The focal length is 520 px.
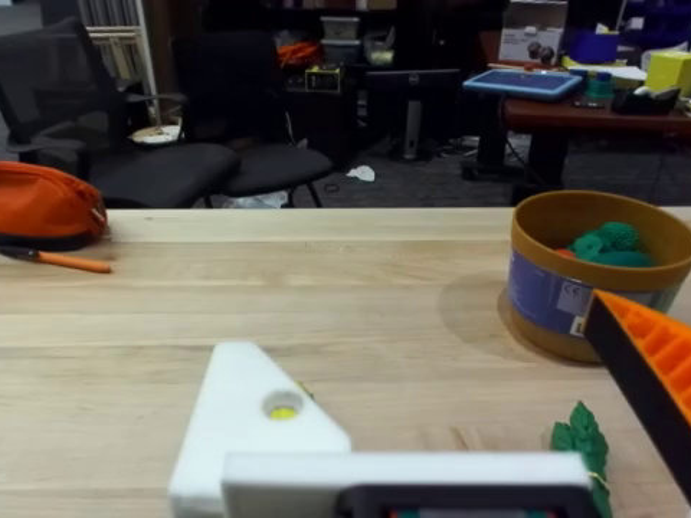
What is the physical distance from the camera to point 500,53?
212.2 cm

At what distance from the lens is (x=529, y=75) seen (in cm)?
166.6

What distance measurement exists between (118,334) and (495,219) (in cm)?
44.7

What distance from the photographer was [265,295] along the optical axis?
1.683 ft

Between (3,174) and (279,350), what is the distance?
0.372 metres

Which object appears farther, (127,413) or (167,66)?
(167,66)

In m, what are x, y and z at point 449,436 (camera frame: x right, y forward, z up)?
(0.072, 0.362, -0.123)

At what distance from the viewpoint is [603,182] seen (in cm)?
284.2

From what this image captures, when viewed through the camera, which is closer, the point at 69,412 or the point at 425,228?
the point at 69,412

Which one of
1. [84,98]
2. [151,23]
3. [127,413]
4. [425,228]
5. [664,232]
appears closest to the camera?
[127,413]

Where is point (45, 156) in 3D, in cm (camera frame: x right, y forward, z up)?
(-86.8, 152.2, 29.7)

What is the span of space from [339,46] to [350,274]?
11.128 ft

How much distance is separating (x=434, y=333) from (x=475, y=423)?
0.104 metres

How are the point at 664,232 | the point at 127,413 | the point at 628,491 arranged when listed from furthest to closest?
1. the point at 664,232
2. the point at 127,413
3. the point at 628,491

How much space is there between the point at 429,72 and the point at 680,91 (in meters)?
2.043

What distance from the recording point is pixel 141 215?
0.664 m

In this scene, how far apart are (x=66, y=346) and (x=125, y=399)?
0.095 m

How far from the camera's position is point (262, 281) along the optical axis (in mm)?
534

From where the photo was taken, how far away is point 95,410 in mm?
383

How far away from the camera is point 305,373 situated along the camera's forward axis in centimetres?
41.8

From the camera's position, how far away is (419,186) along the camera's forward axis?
118.60 inches

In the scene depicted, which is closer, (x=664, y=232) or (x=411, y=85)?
(x=664, y=232)

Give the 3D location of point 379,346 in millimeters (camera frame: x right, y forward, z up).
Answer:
(29, 445, -74)
